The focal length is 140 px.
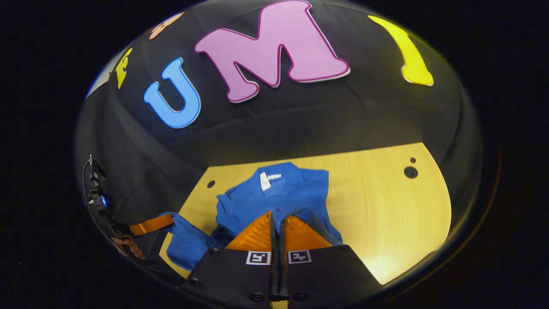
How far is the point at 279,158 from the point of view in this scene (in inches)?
23.01

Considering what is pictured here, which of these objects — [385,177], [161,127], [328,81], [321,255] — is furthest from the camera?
[161,127]

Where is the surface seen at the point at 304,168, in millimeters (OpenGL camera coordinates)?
(106, -45, -491)

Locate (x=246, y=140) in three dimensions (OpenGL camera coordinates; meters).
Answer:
(-0.115, 0.076, -0.526)

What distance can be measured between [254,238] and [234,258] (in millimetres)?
31

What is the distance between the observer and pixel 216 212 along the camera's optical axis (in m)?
0.48

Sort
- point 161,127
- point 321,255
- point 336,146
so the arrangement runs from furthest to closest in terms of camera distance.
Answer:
1. point 161,127
2. point 336,146
3. point 321,255

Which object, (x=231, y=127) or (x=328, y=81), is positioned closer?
(x=328, y=81)

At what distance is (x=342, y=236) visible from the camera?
0.26 m

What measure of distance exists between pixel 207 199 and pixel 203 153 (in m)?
0.28

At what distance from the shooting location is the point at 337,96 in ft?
1.00

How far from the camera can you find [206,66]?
0.28m

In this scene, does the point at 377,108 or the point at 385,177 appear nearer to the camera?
the point at 377,108

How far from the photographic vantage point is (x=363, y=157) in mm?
435

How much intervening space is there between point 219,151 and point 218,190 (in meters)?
0.21

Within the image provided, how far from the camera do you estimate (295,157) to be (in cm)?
56.0

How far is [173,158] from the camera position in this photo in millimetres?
704

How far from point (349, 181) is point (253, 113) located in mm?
392

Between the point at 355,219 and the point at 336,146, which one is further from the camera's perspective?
the point at 336,146

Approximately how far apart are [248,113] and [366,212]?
1.593ft

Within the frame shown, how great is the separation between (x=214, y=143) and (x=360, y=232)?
65.4 centimetres

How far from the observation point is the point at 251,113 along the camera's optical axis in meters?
0.41

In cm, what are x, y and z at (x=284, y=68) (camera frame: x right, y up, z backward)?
(2.2, 25.1, -26.8)
